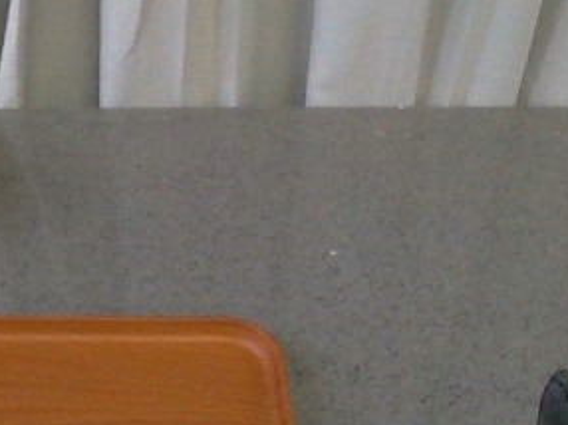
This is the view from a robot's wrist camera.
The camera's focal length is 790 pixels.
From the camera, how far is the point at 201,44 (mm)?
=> 674
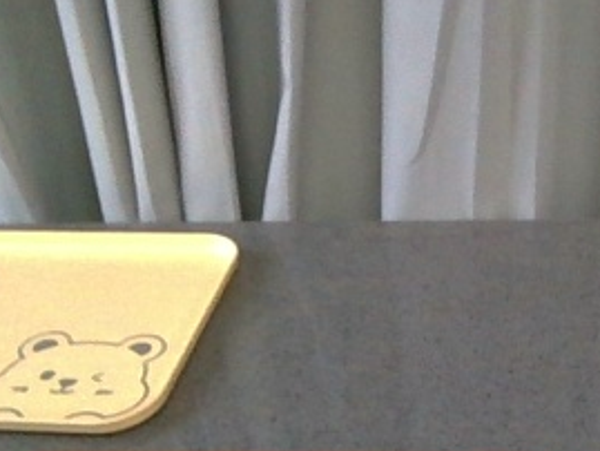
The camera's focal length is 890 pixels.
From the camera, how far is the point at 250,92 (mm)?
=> 707
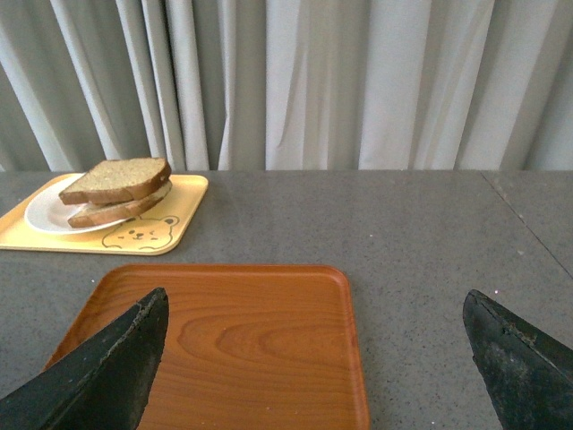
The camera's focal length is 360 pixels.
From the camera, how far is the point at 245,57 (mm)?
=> 607
